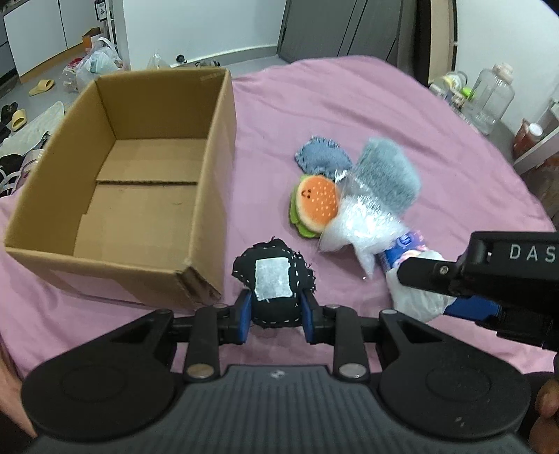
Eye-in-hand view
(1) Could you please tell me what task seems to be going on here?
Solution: Picking up small crocheted or knitted items
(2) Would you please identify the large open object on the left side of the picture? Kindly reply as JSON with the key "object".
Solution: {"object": "cardboard box"}
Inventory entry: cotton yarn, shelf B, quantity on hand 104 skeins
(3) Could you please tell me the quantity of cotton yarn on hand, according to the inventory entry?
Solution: 104 skeins
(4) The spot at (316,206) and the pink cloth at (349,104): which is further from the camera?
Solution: the pink cloth
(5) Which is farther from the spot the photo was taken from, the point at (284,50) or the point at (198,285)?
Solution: the point at (284,50)
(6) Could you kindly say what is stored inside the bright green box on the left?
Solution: The box is brown, and it looks empty.
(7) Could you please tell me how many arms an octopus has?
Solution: Eight arms
